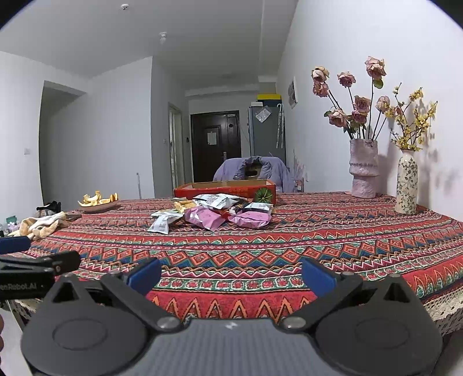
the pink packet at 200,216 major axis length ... 89 millimetres
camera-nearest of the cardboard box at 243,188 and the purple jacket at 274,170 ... the cardboard box
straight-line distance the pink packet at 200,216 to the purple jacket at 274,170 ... 1101 millimetres
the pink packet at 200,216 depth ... 487 millimetres
